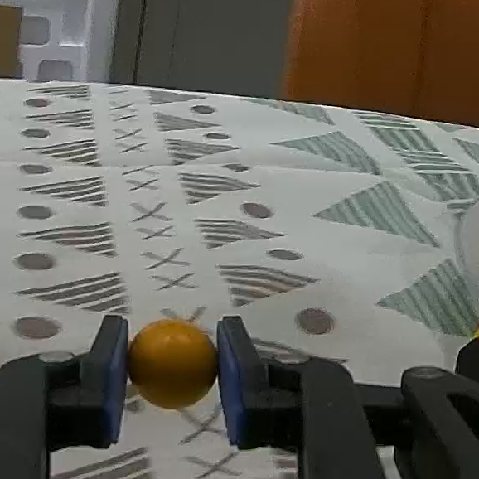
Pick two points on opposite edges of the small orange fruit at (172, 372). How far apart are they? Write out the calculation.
Real span ≈ 2.1 cm
Edges: (172, 318), (172, 409)
Span in the image = 409 - 318 = 91 px
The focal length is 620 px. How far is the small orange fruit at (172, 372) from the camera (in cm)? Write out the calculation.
Distance from the camera = focal length × real span / span in the image = 620 × 2.1 / 91 = 14.3 cm
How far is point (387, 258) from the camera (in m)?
0.325
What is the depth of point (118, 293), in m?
0.269
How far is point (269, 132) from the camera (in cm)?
44.7
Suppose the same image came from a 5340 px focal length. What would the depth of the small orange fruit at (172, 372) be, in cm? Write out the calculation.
Distance from the camera = focal length × real span / span in the image = 5340 × 2.1 / 91 = 123.2 cm
